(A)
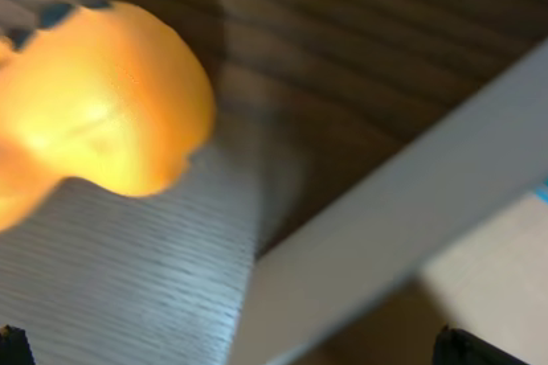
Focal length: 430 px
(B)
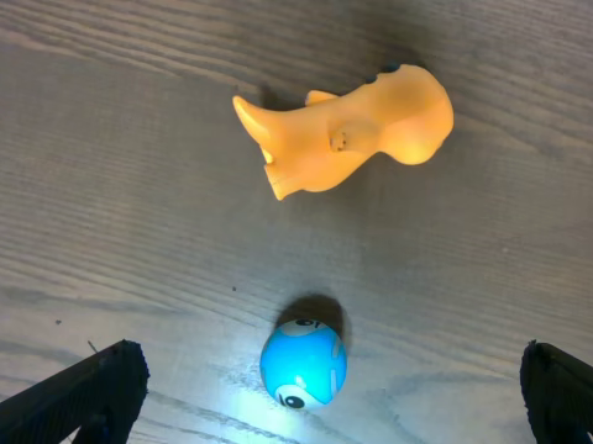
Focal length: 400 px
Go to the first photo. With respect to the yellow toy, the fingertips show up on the right side of the frame.
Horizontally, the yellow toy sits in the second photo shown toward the right.
